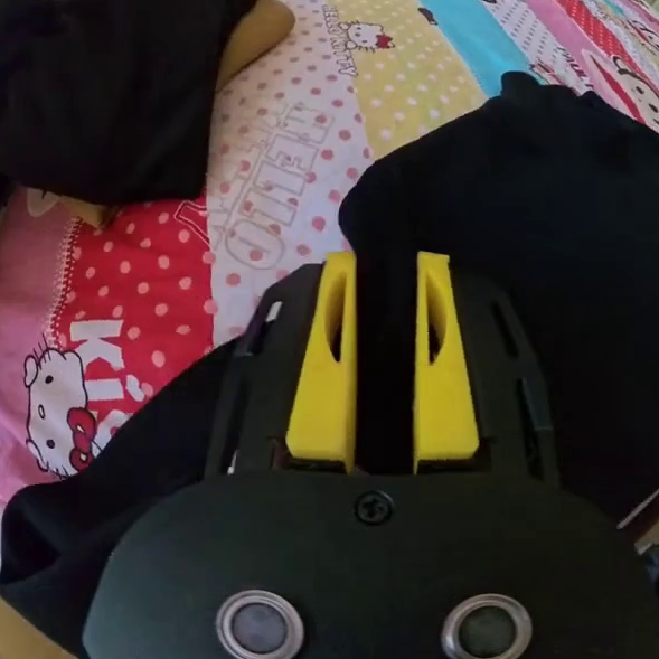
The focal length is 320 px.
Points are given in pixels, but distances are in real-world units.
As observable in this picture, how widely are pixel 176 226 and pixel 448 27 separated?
1.264 ft

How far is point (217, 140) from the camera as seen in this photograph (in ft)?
0.709

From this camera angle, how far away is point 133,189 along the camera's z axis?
19.0cm

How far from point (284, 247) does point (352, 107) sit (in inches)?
5.42

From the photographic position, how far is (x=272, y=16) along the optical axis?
0.688 feet

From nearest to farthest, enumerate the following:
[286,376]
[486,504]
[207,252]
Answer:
[486,504] < [286,376] < [207,252]

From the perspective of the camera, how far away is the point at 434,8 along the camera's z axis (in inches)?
10.12

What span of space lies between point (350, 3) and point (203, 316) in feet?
1.308

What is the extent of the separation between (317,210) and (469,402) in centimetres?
16.8

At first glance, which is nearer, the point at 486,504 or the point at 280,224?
the point at 486,504

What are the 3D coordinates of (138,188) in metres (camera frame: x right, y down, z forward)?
(-0.140, -0.090, 0.192)

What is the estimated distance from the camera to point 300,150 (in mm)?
212

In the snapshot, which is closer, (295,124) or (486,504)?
(486,504)

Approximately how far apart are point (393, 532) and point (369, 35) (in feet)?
1.288

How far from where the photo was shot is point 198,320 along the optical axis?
19.1cm

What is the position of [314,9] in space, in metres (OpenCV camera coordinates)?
(-0.038, -0.367, 0.249)

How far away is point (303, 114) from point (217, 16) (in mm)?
122

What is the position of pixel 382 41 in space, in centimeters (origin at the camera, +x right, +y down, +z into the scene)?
(4.3, -29.6, 23.7)

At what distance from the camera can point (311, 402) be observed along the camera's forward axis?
7.7 centimetres

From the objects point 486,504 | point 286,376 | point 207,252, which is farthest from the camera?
point 207,252

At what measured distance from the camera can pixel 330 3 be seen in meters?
0.252

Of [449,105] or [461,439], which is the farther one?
[449,105]

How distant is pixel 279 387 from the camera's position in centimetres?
8.1
